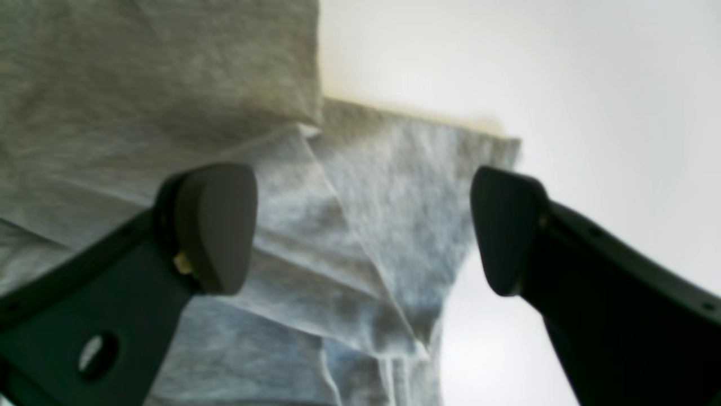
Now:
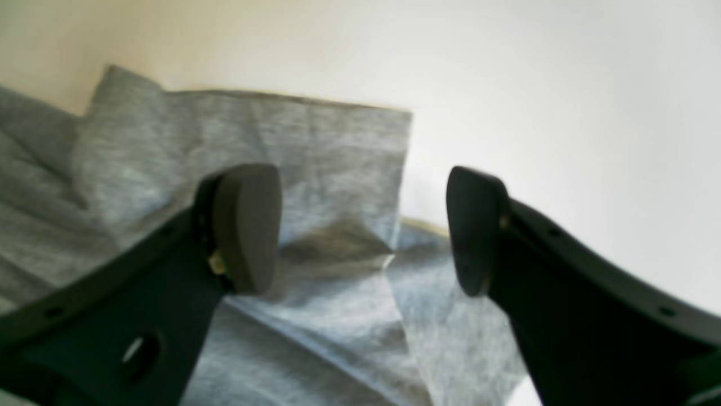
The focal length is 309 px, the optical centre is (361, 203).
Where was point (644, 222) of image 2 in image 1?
[584, 76]
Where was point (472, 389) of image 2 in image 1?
[424, 267]
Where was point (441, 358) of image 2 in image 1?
[388, 239]
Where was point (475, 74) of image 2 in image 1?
out of view
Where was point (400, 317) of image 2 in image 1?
[336, 194]
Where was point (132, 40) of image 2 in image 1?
out of view
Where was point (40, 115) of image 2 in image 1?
out of view
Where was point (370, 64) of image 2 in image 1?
out of view
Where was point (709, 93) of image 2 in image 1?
out of view
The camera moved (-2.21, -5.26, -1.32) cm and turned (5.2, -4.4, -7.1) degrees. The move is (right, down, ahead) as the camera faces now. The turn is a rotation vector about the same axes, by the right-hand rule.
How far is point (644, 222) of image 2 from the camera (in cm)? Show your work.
Match in image 1: (584, 76)
Lens distortion: small
Without the rotation = (584, 76) rotated by (-5.2, 4.4, 7.1) degrees = (628, 131)
Parallax in y = 131 - 222 = -91 px
Pixels from centre = 131 - 203 = -72 px
Depth = (focal length × move down - pixels from centre × move ahead) / parallax = (309 × (-5.26) - (-72) × (-1.32)) / (-91) = (-1625.34 - 95.04) / (-91) = -1720.38 / (-91) = 18.9 cm
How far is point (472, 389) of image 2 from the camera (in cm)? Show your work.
Match in image 1: (424, 267)
Lens distortion: small
Without the rotation = (424, 267) rotated by (-5.2, 4.4, 7.1) degrees = (440, 308)
Parallax in y = 308 - 389 = -81 px
Pixels from centre = 308 - 203 = 105 px
Depth = (focal length × move down - pixels from centre × move ahead) / parallax = (309 × (-5.26) - 105 × (-1.32)) / (-81) = (-1625.34 - (-138.6)) / (-81) = -1486.74 / (-81) = 18.4 cm
